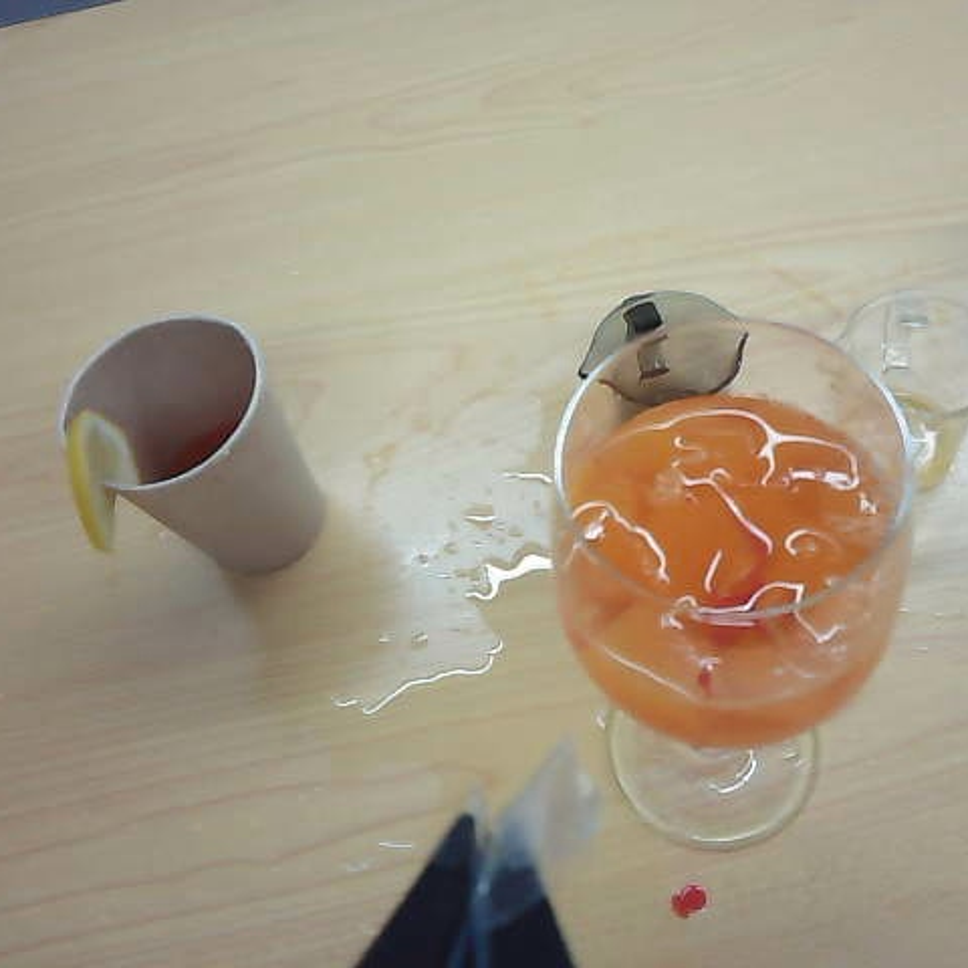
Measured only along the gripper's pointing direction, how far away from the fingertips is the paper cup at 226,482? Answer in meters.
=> 0.220
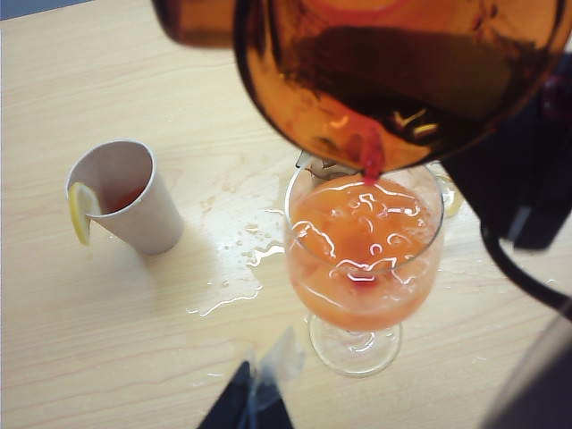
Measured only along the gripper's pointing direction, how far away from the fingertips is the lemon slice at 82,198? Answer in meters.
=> 0.206
